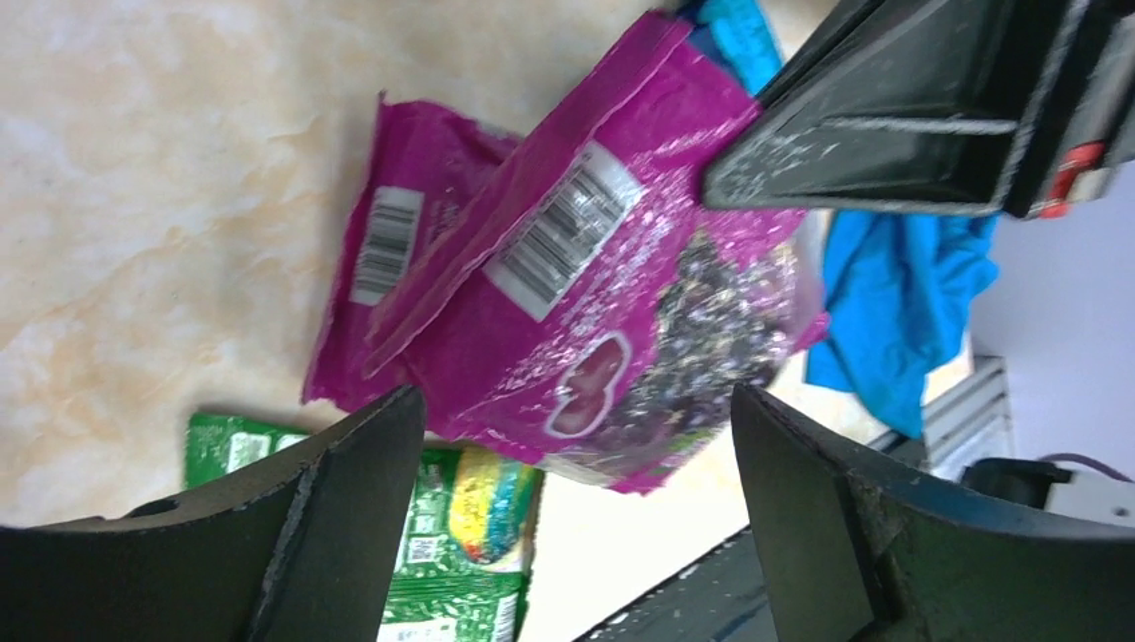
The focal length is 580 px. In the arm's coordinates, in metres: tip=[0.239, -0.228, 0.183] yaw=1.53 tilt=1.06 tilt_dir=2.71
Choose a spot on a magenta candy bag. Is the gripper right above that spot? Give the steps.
Magenta candy bag: at (577, 321)
Spot straight below the gripper: (530, 391)
Gap right in the image ≈ 0.008 m
Gap up in the image ≈ 0.020 m
Image right, in the arm's axes = (cos(yaw), sin(yaw)) = (cos(1.53), sin(1.53)) = (0.041, 0.999)
Image up, in the arm's axes = (-sin(yaw), cos(yaw)) = (-0.999, 0.041)
Move = gap right * image right + gap up * image up = 0.008 * (0.041, 0.999) + 0.020 * (-0.999, 0.041) = (-0.020, 0.009) m
Target = tip + move = (0.239, -0.228) + (-0.020, 0.009) = (0.219, -0.219) m
Length of the move = sqrt((-0.020)^2 + 0.009^2) = 0.022 m
Lined up (within 0.02 m)? 0.022 >= 0.02, so no
